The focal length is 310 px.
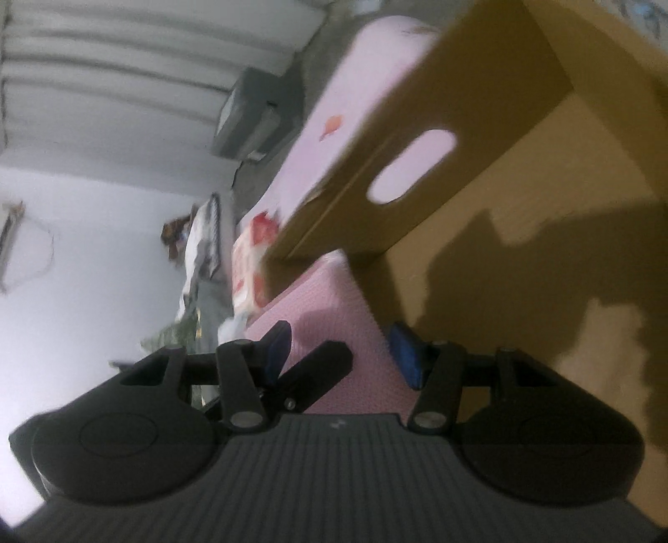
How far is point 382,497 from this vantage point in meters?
0.04

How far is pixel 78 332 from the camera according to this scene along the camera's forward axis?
1816 millimetres

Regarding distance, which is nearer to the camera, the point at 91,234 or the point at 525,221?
the point at 525,221

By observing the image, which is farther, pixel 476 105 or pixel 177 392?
pixel 476 105

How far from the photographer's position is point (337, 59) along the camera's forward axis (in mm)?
1446

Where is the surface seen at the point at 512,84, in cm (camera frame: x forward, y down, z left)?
(14.4, -10.2, -10.3)

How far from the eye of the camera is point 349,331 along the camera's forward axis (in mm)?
140

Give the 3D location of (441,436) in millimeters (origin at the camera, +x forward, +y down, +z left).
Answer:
(52, 36, -20)

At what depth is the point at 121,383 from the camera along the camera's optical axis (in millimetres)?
60

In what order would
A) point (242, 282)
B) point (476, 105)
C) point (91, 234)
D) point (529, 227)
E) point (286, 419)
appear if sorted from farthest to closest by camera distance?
point (91, 234) → point (242, 282) → point (529, 227) → point (476, 105) → point (286, 419)

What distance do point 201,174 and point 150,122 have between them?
2.353 feet

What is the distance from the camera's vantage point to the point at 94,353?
183.1 cm

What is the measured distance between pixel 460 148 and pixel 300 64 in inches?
82.88

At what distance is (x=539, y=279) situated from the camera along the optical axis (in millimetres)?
171

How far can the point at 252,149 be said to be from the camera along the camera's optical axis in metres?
1.84

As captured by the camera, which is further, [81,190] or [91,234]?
[91,234]

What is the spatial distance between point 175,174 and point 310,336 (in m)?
2.90

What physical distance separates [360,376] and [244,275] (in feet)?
1.32

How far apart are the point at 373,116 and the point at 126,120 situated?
103.90 inches

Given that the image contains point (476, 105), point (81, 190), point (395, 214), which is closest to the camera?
point (476, 105)

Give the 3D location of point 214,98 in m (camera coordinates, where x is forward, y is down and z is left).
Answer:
(2.025, -1.198, 0.950)

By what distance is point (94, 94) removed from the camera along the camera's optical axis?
5.205 ft

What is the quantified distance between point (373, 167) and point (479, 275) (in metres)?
0.11
